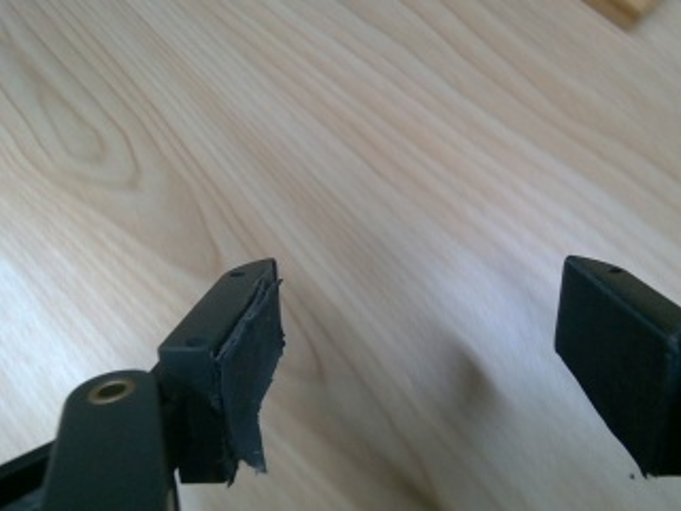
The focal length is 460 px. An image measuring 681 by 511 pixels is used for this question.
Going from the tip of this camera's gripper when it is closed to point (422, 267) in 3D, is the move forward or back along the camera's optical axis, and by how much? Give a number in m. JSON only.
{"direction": "forward", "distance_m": 0.023}

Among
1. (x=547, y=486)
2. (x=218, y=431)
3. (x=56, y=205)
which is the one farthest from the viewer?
(x=56, y=205)

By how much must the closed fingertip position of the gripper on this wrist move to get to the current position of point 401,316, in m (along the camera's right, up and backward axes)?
(-0.002, -0.010, -0.017)

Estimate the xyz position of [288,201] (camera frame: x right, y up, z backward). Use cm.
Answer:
(-1.5, 1.6, -14.0)

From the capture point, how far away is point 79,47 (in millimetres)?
157

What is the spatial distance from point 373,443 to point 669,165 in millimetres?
137

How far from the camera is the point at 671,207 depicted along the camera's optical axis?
145mm

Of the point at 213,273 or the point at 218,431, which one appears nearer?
the point at 218,431

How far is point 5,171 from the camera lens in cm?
13.9

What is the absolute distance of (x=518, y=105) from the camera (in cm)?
15.7

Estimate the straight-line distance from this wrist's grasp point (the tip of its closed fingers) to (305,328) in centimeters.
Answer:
3.5

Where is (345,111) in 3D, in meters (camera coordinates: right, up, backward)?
(0.002, 0.047, -0.153)

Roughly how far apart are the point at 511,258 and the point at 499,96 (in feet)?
0.201

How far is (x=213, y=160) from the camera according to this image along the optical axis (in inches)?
5.66

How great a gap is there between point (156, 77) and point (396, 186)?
0.085 meters

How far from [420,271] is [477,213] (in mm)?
27

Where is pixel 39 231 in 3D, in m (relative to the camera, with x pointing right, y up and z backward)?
(-0.081, 0.007, -0.133)

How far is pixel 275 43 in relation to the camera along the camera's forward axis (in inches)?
6.38

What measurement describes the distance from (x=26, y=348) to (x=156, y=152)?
6.3cm

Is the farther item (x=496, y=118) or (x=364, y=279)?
(x=496, y=118)

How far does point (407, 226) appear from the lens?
13.8 centimetres

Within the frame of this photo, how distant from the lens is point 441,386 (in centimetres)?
12.1

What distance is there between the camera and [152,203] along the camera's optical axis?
13.7 cm

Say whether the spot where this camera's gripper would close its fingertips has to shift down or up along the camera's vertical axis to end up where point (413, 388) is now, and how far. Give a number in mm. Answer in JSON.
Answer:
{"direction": "down", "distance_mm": 29}

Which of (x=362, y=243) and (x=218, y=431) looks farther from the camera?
(x=362, y=243)

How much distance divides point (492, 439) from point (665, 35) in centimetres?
17.4

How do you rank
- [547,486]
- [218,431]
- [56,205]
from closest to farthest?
[218,431], [547,486], [56,205]
